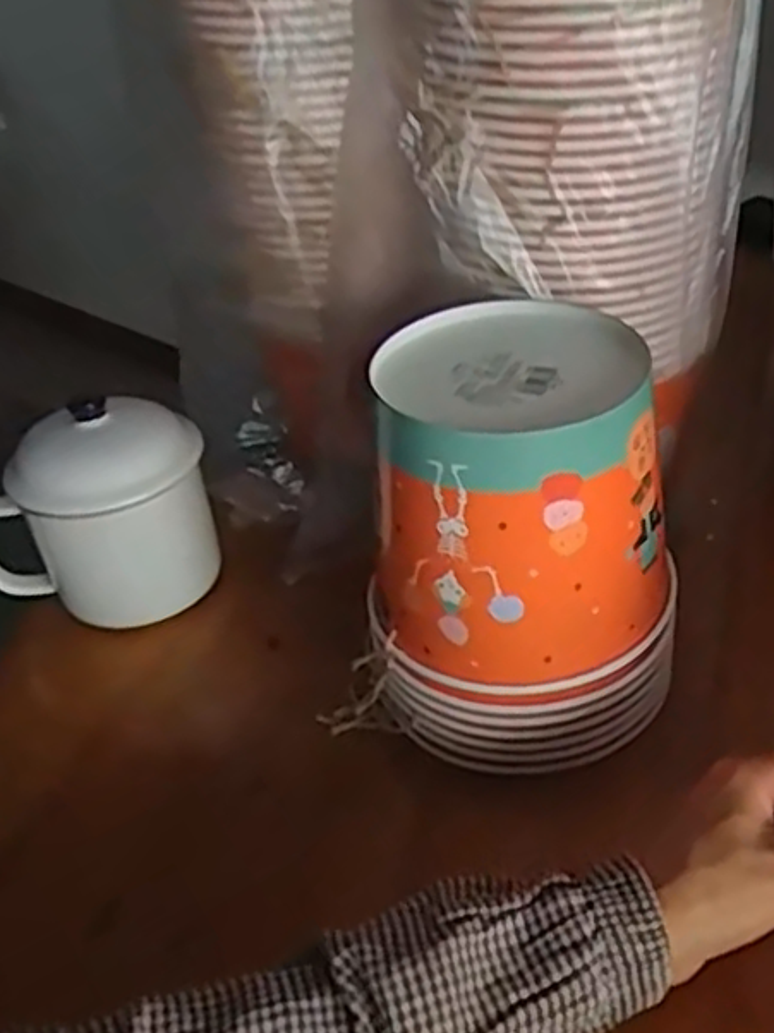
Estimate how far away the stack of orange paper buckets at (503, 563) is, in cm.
51.8
